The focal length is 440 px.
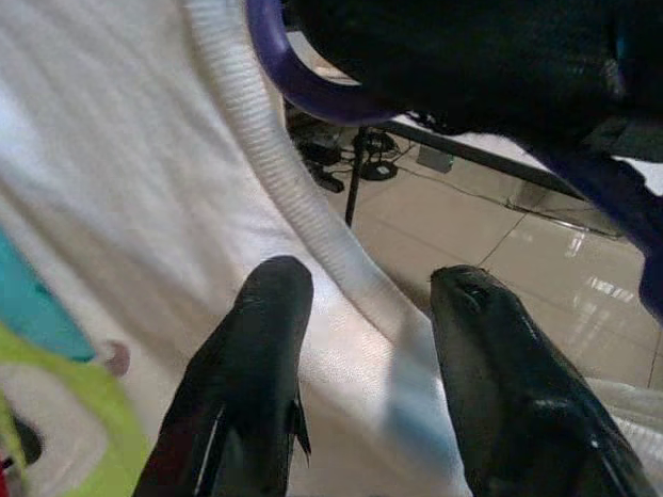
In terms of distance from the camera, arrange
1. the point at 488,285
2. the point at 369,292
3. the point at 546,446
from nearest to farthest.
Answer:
the point at 546,446 → the point at 488,285 → the point at 369,292

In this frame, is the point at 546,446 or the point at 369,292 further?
the point at 369,292

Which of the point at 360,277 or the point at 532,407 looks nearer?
the point at 532,407

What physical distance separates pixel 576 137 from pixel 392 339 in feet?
0.225

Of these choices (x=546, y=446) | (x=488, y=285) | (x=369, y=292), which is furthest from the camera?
(x=369, y=292)

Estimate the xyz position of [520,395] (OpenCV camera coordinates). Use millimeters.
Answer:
(27, 21, 62)

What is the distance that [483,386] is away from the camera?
69 mm

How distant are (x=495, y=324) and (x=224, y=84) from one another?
0.288ft

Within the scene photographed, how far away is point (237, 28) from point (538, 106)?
0.244 feet

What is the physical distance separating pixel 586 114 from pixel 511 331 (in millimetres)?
38

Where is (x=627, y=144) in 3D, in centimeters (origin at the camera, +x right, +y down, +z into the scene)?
(5.2, -1.8, 7.5)

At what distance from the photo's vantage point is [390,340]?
120 mm

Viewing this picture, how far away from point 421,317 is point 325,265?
30 mm

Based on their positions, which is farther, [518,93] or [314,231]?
[314,231]

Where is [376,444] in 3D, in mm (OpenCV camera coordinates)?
(12, 51, 113)

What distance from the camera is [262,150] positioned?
0.371ft

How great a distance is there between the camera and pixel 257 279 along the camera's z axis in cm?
8.8

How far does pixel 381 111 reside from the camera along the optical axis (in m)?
0.090

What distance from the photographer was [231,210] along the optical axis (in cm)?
13.2

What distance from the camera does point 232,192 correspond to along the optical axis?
13.1 cm

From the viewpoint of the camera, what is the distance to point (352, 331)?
12.1 cm

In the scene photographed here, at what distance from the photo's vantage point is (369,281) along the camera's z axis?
0.121 meters

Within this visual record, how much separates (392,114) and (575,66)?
0.034 metres
